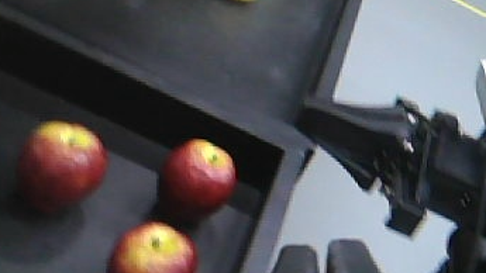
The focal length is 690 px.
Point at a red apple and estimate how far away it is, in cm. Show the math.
Pixel: (62, 165)
Edges: (25, 199), (91, 132)
Apparent span = sqrt((91 - 25)^2 + (199 - 132)^2) = 94 px
Physical span: about 8.3 cm
Distance = focal length * physical span / apparent span = 690 * 8.3 / 94 = 60.9 cm
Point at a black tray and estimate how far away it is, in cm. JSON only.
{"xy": [144, 11], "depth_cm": 99.7}
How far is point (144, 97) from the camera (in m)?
0.766
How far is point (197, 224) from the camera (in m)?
0.731
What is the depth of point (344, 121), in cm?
47.9
